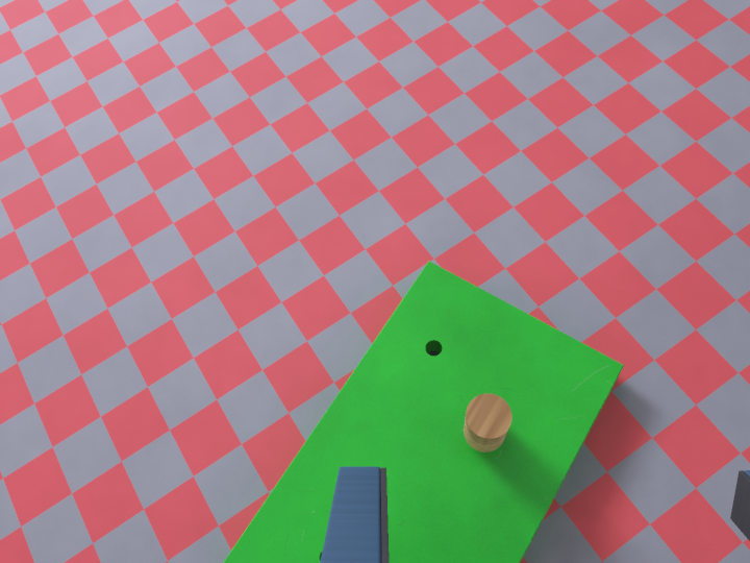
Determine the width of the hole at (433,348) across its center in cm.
Approx. 0.8 cm.
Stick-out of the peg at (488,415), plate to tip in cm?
Approx. 3.1 cm.
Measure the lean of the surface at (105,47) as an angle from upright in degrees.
Approx. 90 deg.
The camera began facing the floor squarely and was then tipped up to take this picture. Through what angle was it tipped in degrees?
Approx. 25 deg.
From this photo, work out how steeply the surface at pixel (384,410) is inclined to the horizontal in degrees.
Approx. 0 deg.
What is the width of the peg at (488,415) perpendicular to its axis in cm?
Approx. 1.9 cm.
